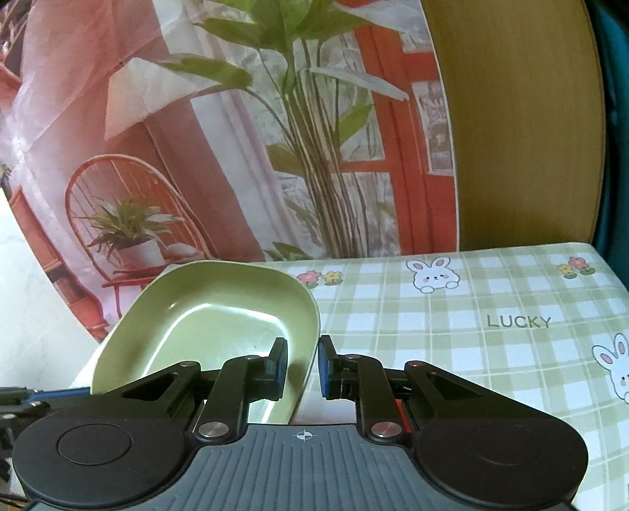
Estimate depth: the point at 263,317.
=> 7.0 inches
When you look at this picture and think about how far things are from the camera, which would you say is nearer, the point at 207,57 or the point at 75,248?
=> The point at 207,57
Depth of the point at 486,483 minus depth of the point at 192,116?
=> -15.6 inches
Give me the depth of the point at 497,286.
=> 13.6 inches
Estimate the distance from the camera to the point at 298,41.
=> 12.8 inches
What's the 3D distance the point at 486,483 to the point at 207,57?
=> 20.7 inches
